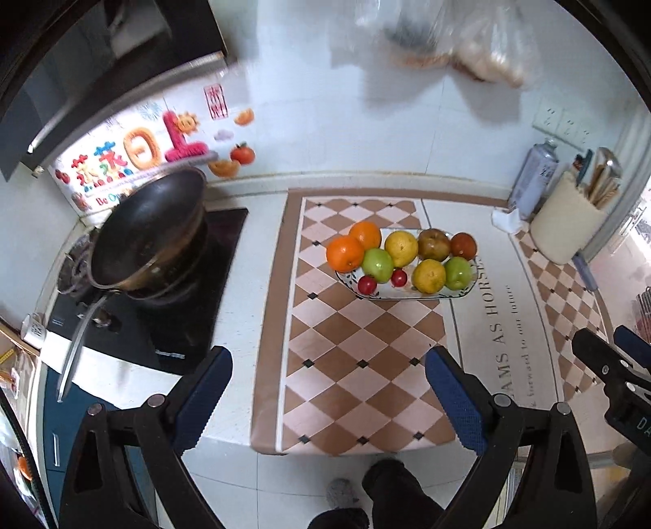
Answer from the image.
the brown apple at (434,243) or the spot at pixel (217,271) nearer camera = The brown apple at (434,243)
the spot at pixel (294,335) compared to the black wok at (150,232), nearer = The spot at pixel (294,335)
the dark red fruit at (464,246) z-depth = 40.2 centimetres
distance between the black wok at (150,232) and the dark red fruit at (464,246) = 65.9 centimetres
estimated depth of the patterned plate at (423,293) = 40.8 centimetres
